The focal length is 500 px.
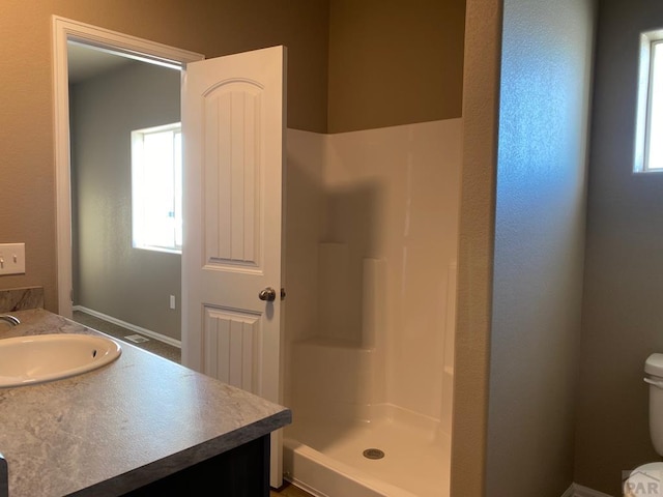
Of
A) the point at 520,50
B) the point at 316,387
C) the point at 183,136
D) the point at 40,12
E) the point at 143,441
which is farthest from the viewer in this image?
the point at 316,387

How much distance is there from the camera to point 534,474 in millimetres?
1886

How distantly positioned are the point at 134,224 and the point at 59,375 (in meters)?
4.23

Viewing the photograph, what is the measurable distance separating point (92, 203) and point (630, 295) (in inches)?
215

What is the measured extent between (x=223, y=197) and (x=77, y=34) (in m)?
0.88

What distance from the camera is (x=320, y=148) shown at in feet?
10.4

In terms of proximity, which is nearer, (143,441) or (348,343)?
(143,441)

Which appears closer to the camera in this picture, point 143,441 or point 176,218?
point 143,441

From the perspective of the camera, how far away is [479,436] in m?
1.57

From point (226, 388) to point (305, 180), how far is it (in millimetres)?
2068

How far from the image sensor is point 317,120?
3.16 metres

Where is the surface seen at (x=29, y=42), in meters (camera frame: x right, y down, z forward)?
(-1.15, -0.79, 1.92)

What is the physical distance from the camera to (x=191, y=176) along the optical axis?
2520mm

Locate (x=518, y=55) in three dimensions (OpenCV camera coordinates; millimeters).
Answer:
(588, -608, 1583)

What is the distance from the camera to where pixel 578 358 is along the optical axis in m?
2.25

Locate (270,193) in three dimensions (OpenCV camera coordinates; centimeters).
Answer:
(-27, -25, 225)

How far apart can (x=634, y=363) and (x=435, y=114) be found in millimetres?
1535

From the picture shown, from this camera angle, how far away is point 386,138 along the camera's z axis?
292 centimetres

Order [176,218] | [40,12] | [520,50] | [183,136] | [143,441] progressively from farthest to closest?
[176,218] > [183,136] > [40,12] > [520,50] > [143,441]

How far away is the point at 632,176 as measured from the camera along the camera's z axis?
2098 millimetres

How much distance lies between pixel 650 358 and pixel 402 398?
51.8 inches

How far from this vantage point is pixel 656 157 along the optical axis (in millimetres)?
2160
